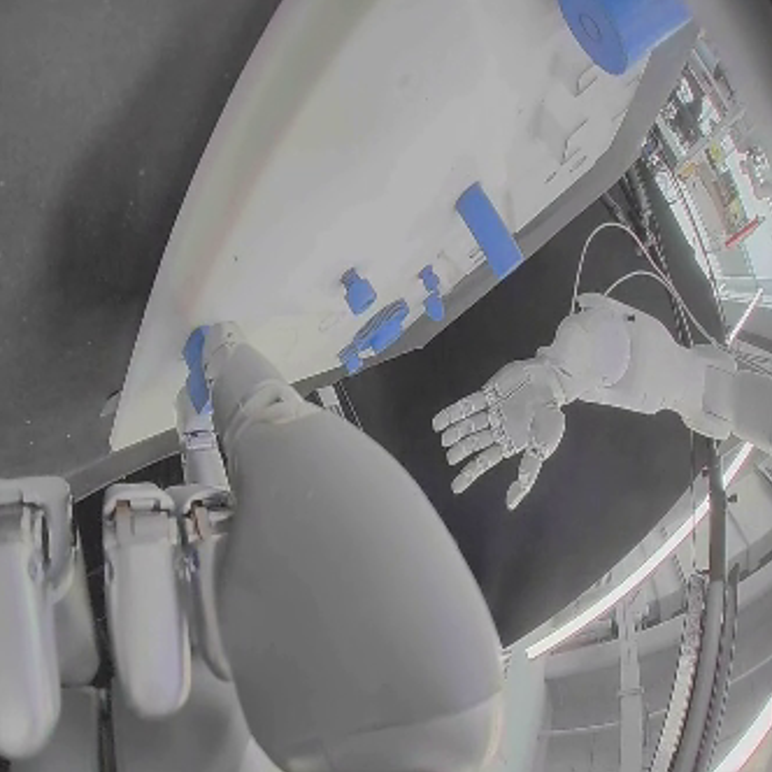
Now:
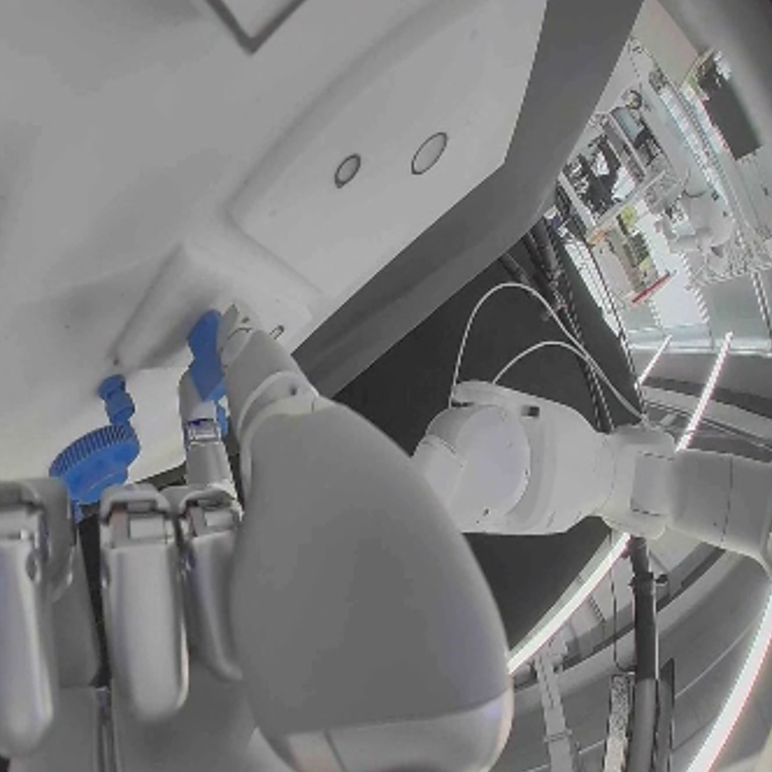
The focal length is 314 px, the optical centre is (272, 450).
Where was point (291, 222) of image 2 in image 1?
[521, 190]
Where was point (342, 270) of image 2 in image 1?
[523, 212]
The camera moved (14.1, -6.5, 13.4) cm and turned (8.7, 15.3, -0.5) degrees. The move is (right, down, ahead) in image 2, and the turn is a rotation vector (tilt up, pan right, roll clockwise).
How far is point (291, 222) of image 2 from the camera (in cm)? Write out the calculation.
In image 1: (521, 190)
Lens distortion: too large to triangulate
Depth ≈ 11.1 cm
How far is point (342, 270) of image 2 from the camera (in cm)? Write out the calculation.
In image 1: (523, 212)
Lens distortion: too large to triangulate
Depth ≈ 17.1 cm
